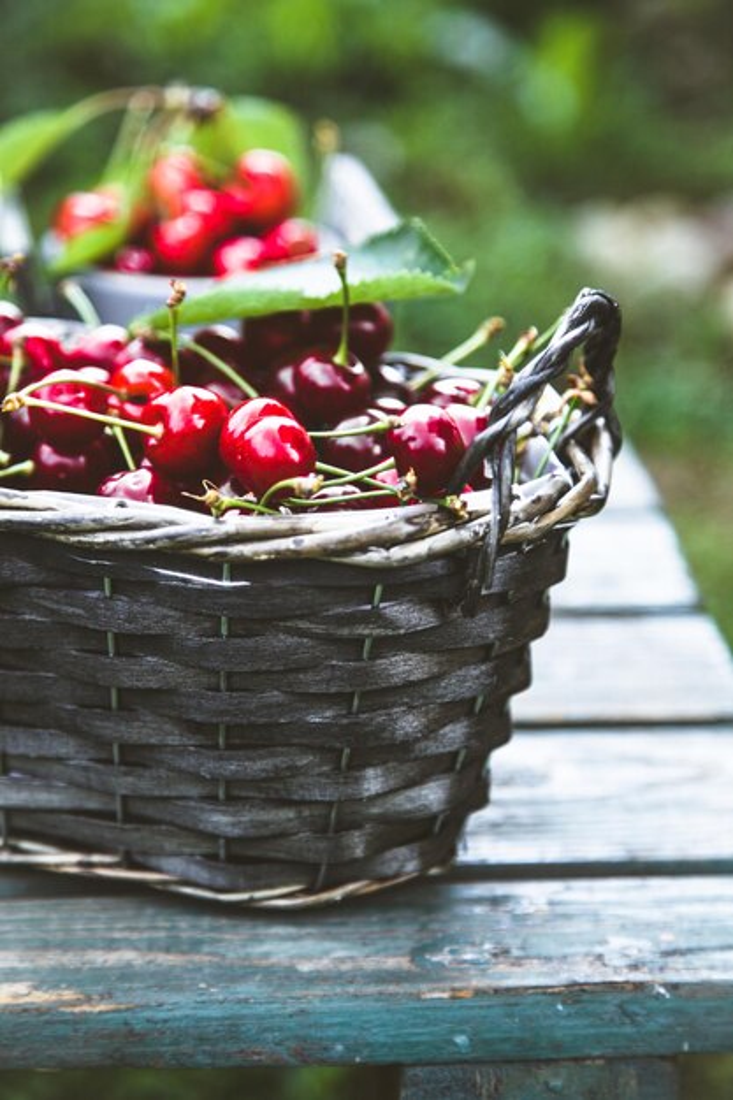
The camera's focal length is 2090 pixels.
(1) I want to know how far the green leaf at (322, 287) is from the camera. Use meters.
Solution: approx. 0.595 m
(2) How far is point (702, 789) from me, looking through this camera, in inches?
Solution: approx. 25.3 in
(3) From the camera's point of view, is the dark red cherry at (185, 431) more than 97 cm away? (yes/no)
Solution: no
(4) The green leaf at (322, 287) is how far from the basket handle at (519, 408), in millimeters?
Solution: approx. 96 mm
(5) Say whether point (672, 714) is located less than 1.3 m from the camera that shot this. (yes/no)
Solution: yes
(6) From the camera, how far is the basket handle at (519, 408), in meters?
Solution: approx. 0.524 m
